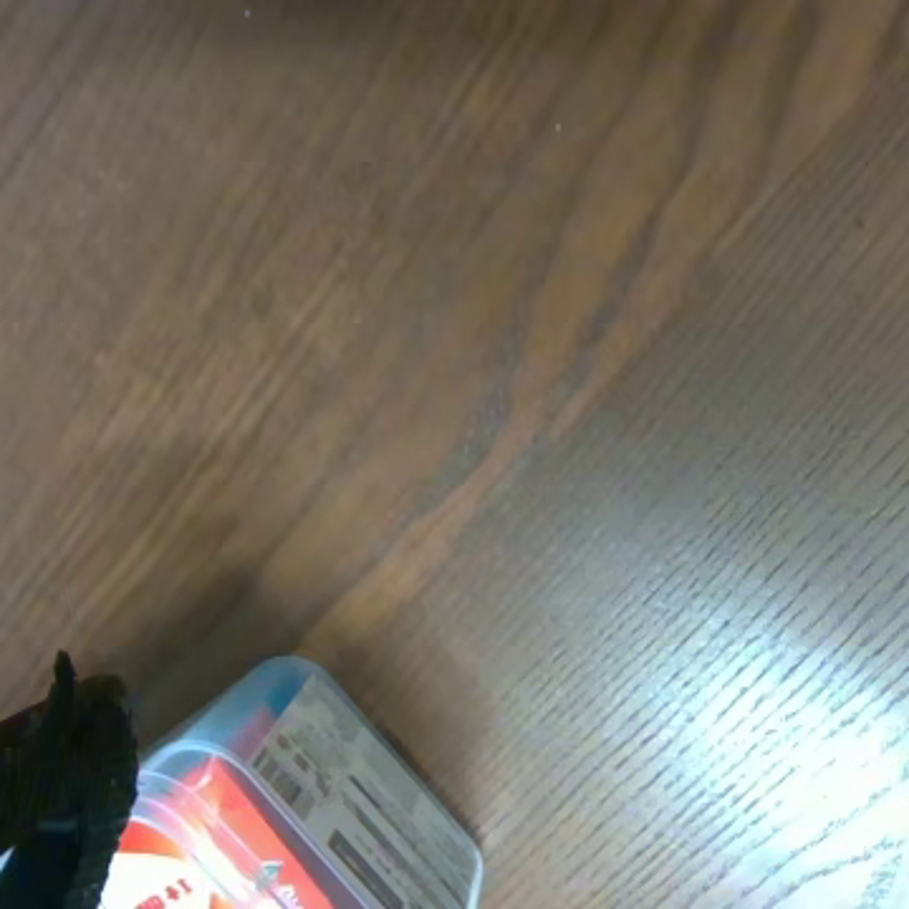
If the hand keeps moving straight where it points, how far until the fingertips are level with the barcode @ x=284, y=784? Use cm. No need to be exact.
10
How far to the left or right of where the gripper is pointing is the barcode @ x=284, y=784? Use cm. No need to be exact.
7 to the left
